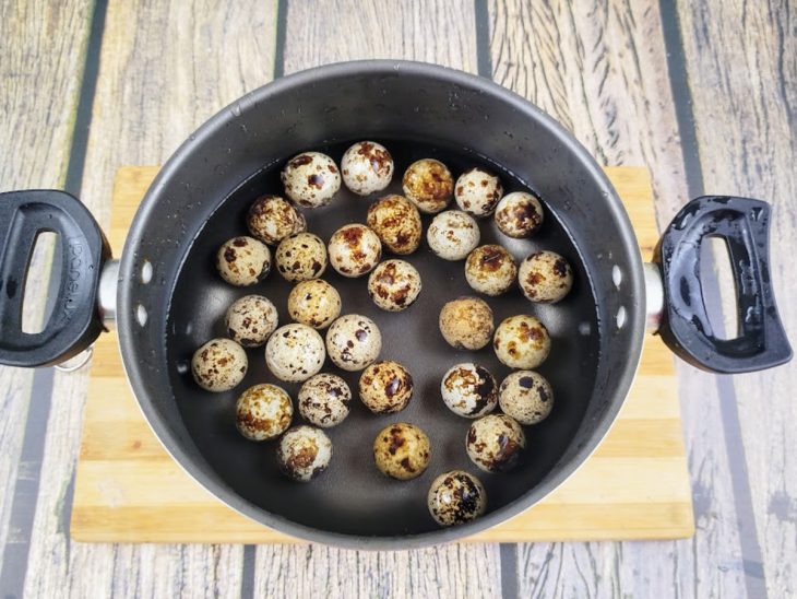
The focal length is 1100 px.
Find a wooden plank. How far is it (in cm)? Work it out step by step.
Pixel: (177, 504)
Edge pixels: (81, 451), (679, 447)
Size in the image = √((679 − 81)² + (451 − 447)²) = 598 px
True size ≈ 33.2 cm
Depth = focal length × true size / size in the image = 1100 × 33.2 / 598 = 61.1 cm
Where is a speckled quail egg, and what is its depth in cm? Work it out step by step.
Pixel: (495, 443)
Edge pixels: (466, 447), (525, 437)
Size in the image = √((525 − 466)² + (447 − 437)²) = 60 px
True size ≈ 3.1 cm
Depth = focal length × true size / size in the image = 1100 × 3.1 / 60 = 56.8 cm
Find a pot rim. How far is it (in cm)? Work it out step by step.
Pixel: (335, 537)
Edge pixels: (121, 336), (641, 288)
Size in the image = √((641 − 121)² + (336 − 288)²) = 522 px
True size ≈ 24.0 cm
Depth = focal length × true size / size in the image = 1100 × 24.0 / 522 = 50.6 cm
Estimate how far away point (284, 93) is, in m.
0.56
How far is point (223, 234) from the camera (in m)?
0.61
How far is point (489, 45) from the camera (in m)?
0.75
